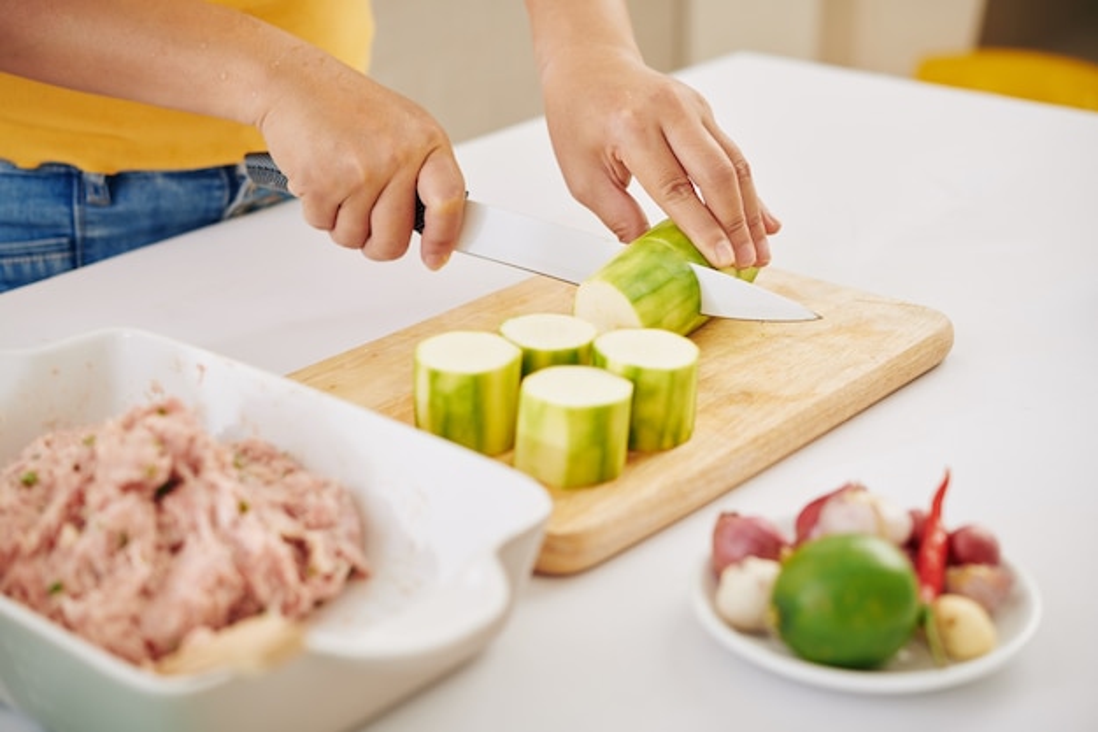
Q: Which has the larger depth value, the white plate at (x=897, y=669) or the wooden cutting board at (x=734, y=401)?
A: the wooden cutting board
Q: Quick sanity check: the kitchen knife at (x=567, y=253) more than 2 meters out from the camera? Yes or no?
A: no
